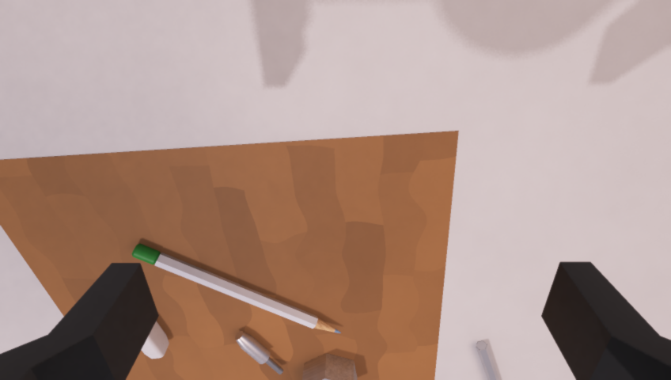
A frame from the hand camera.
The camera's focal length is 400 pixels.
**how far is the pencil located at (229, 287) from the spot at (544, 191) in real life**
Around 16.1 cm, point to point.

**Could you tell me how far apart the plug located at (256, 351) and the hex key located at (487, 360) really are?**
About 13.8 cm, straight-line.

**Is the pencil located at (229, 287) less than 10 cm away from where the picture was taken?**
No.

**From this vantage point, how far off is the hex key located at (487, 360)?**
23.8 cm, roughly.

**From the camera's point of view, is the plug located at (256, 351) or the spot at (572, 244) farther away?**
The plug located at (256, 351) is the more distant one.

